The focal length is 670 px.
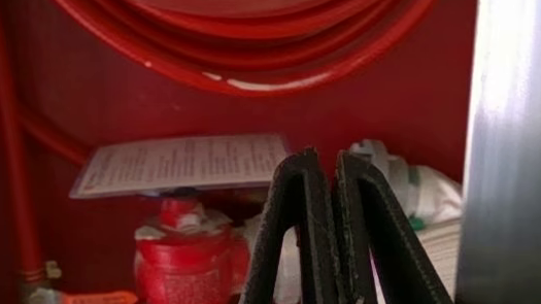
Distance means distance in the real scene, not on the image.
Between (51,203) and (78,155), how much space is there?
0.06 meters

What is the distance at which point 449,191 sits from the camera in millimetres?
706

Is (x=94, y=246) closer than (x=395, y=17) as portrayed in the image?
No

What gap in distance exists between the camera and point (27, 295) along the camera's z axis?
0.66 m

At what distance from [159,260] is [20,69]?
238 millimetres

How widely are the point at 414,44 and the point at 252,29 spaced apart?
23.8cm

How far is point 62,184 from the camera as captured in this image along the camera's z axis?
0.72m

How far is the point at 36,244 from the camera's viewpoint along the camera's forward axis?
0.66 meters

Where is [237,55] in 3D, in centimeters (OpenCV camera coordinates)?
(-3.0, -8.9, 62.2)

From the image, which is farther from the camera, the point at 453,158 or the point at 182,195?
the point at 453,158

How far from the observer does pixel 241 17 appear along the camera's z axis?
575mm

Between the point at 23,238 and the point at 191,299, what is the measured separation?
175 millimetres

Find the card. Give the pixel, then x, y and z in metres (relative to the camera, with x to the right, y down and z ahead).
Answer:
[180,164], at (-0.085, 0.012, 0.639)

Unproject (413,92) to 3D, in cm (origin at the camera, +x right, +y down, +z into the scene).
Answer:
(16.1, -6.7, 76.0)

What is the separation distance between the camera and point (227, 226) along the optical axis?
0.68 meters

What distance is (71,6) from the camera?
1.915 feet

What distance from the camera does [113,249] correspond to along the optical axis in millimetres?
756
